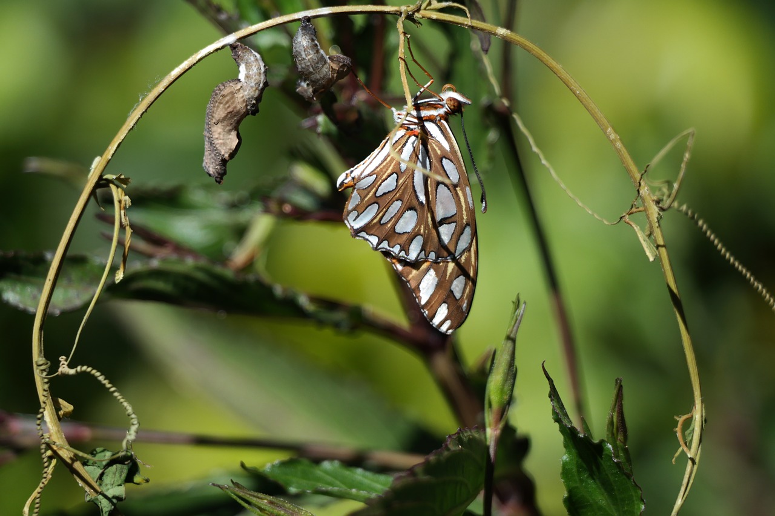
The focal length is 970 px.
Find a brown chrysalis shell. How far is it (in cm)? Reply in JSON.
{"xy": [232, 110], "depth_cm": 14.9}
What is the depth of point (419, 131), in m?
0.170
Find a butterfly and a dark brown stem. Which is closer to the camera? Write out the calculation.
Butterfly: pixel (420, 207), depth: about 17.2 cm
Dark brown stem: pixel (545, 258), depth: about 20.7 cm
Comparison: 17.2 < 20.7
Closer: butterfly
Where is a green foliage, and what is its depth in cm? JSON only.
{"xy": [327, 479], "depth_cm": 17.0}
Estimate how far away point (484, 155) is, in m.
0.200
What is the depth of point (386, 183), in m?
0.171
